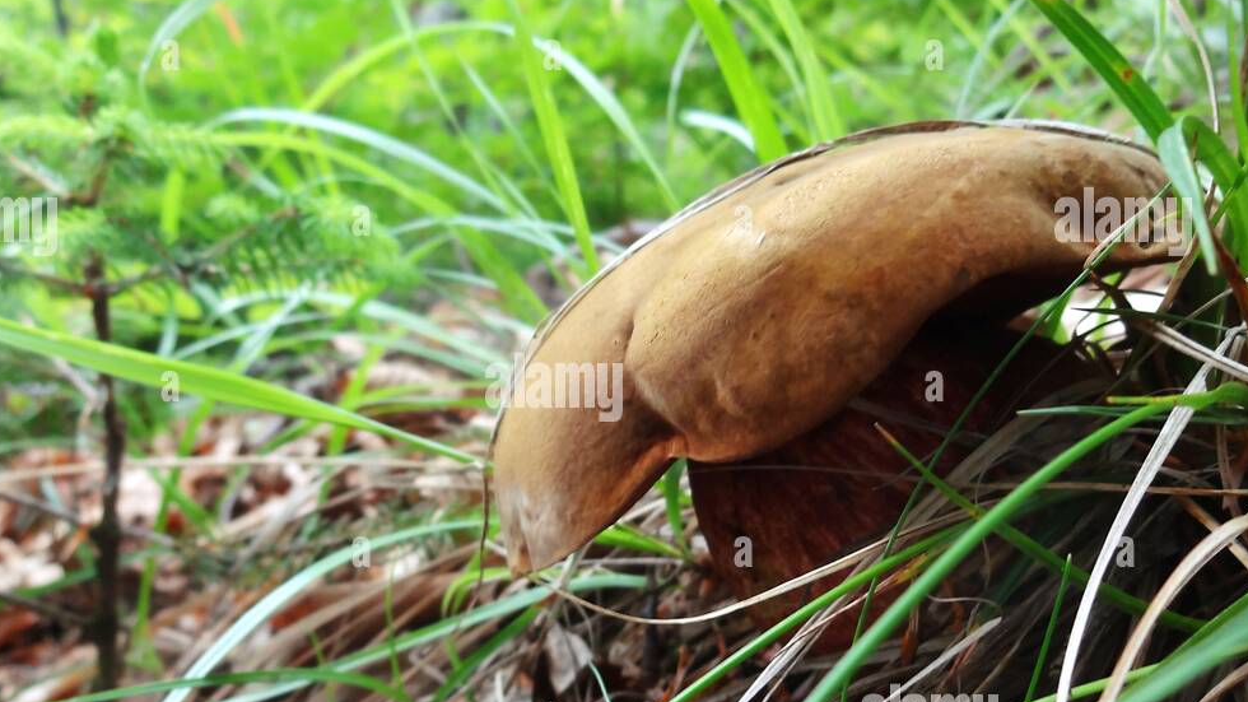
The z-distance from the camera to the brown mushroom cap is 0.184 m.
Looking through the camera, pixel (921, 235) is about 0.182 m away.
The direct distance between pixel (1042, 182) and the brown mushroom cap near (790, 306) works out to 0.049 m.
